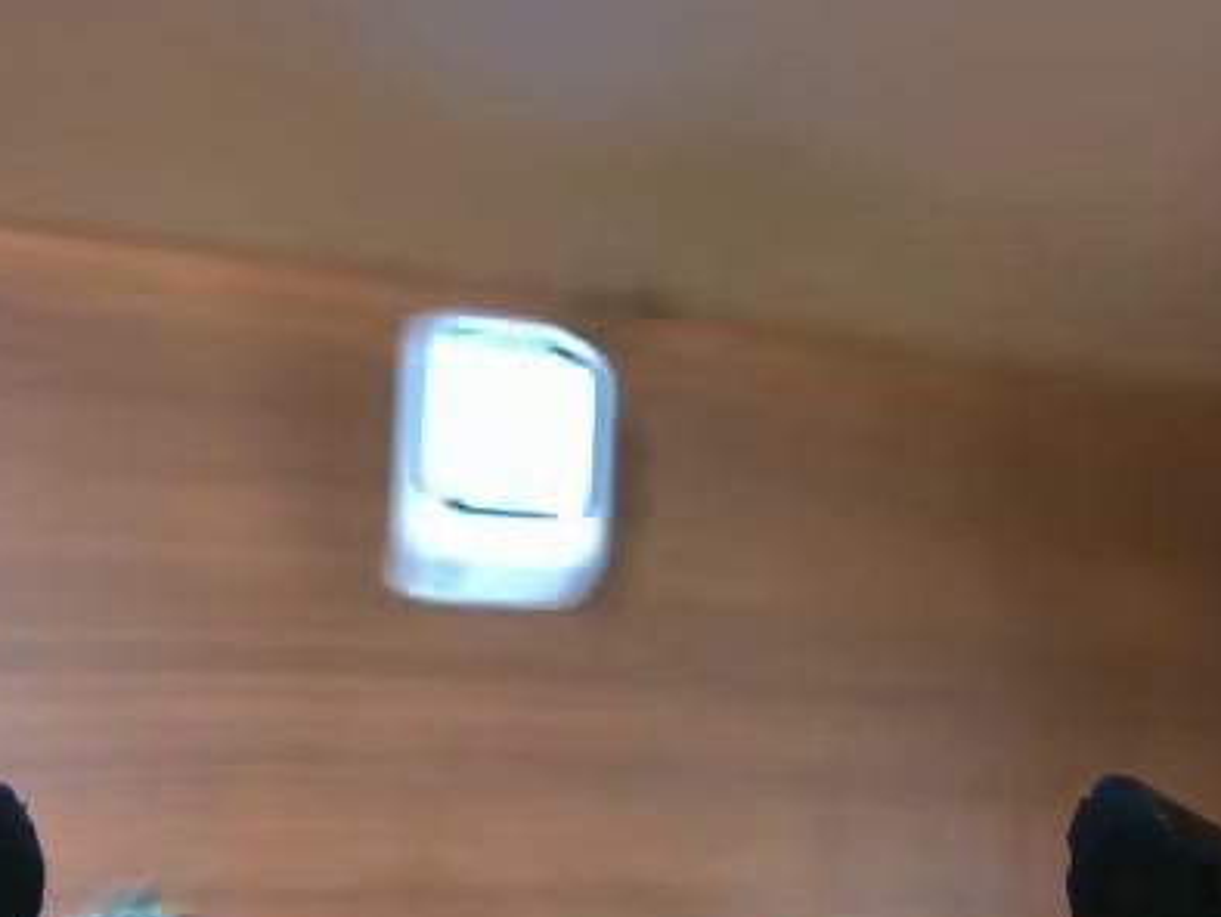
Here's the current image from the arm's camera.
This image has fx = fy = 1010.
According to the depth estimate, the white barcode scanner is 466 mm from the camera.
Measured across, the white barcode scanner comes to 107 mm.
